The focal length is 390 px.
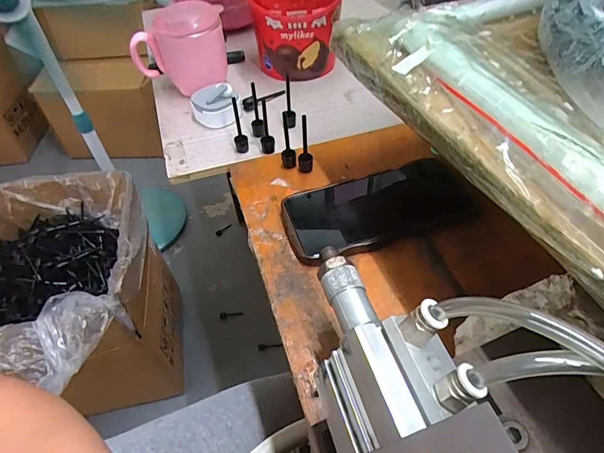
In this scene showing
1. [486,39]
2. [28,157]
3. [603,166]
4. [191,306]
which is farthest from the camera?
[28,157]

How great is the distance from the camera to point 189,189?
4.313 ft

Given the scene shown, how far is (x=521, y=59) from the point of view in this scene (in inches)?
10.30

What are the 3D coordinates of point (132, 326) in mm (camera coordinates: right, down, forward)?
(-305, 180, 704)

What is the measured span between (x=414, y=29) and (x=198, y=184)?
1123 mm

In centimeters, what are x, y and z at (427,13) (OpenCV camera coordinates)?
(9.3, -15.8, 29.1)

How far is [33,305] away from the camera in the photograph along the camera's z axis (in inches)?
29.48

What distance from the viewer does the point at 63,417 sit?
0.226 m

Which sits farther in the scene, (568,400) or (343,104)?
(343,104)

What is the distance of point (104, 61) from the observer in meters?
1.378

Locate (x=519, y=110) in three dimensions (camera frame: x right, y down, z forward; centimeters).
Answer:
(11.2, -6.0, 20.2)

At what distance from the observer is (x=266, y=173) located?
40.4cm

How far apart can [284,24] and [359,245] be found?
304mm

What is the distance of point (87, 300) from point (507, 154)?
0.654 m

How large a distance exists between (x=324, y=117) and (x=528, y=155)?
31.1 cm

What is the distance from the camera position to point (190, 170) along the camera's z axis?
0.415 meters

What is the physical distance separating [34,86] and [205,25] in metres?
1.283

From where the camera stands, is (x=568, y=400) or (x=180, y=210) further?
(x=180, y=210)

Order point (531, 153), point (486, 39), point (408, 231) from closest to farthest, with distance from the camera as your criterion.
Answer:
point (531, 153) → point (486, 39) → point (408, 231)

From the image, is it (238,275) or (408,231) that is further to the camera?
(238,275)

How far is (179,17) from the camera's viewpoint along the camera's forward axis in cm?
44.8

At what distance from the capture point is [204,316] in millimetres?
1095

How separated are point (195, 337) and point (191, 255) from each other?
288 mm
